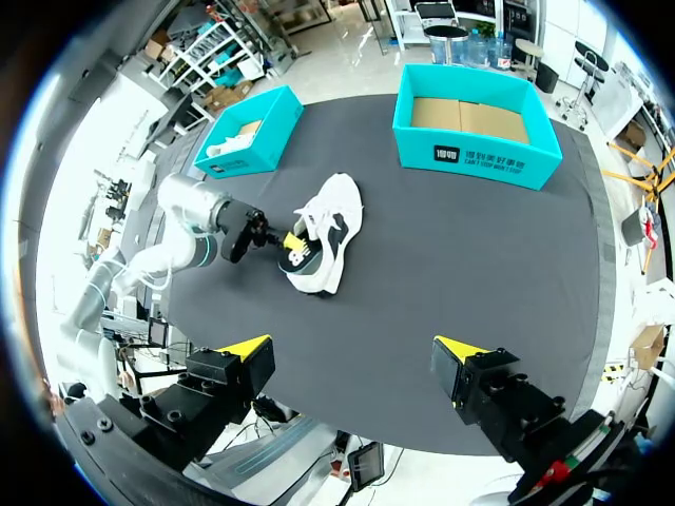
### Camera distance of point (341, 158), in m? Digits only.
0.572

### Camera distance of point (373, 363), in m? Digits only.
0.433

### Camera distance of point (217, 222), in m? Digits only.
0.387

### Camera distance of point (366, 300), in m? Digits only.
0.468

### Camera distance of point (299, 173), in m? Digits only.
0.607

